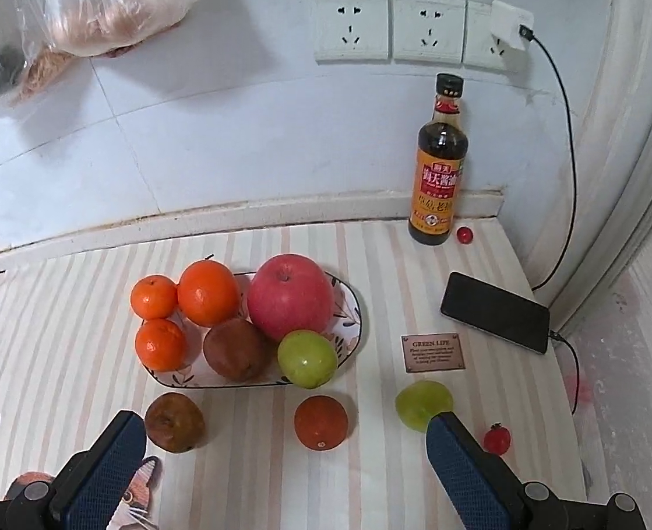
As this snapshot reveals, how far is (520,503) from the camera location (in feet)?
0.20

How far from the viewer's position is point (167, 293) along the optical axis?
399 millimetres

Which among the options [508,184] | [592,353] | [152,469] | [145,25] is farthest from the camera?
[508,184]

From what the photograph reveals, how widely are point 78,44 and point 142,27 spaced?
0.200 feet

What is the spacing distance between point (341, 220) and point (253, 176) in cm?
14.8

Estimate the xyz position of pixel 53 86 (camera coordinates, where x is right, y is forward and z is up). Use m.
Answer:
(-0.337, 0.329, 0.249)

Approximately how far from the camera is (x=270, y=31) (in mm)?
339

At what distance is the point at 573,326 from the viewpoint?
48.5 centimetres

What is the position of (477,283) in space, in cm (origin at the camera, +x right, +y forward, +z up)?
(20.5, 46.1, -1.9)

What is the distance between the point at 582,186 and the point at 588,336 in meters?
0.24

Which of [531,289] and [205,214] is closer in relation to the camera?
[531,289]

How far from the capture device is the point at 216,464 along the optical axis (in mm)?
328

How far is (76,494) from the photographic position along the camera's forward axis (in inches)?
2.18

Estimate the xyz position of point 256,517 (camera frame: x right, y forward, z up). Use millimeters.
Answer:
(-65, 292, -248)

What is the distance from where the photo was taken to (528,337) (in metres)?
0.41

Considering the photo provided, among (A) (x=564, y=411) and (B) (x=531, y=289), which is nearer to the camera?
(A) (x=564, y=411)

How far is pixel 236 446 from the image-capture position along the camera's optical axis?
0.34 meters

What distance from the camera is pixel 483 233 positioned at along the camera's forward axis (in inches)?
20.98

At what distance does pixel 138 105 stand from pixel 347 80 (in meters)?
0.26

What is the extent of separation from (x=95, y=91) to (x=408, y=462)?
56.8 centimetres

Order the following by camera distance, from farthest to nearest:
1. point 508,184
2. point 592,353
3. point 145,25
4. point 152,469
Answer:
1. point 508,184
2. point 592,353
3. point 152,469
4. point 145,25

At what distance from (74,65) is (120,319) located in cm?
36.1

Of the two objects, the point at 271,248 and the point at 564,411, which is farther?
the point at 271,248
